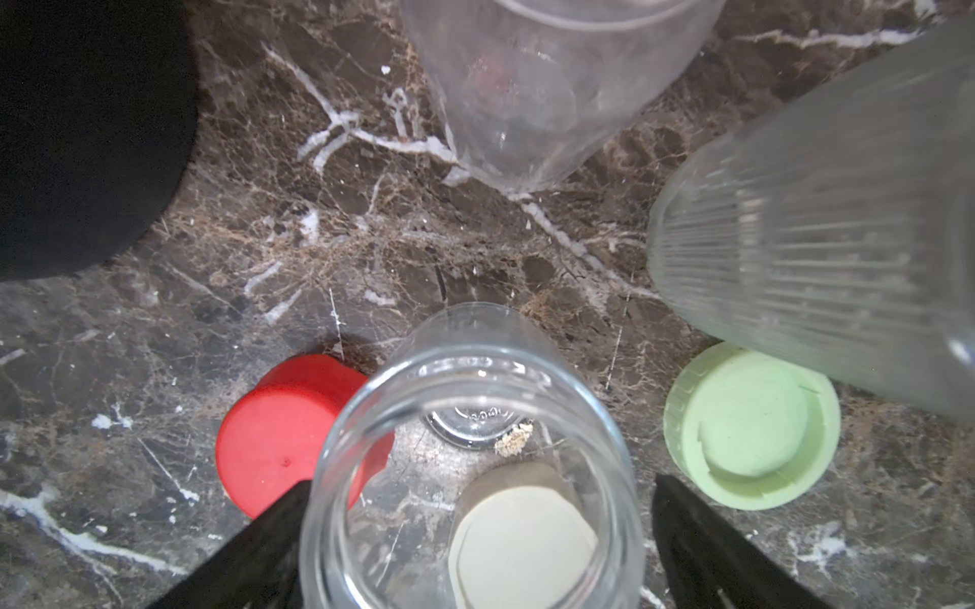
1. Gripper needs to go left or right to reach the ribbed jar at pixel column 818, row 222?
right
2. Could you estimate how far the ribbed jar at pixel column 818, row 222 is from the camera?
7.4 cm
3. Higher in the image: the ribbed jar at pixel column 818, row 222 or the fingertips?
the ribbed jar at pixel column 818, row 222
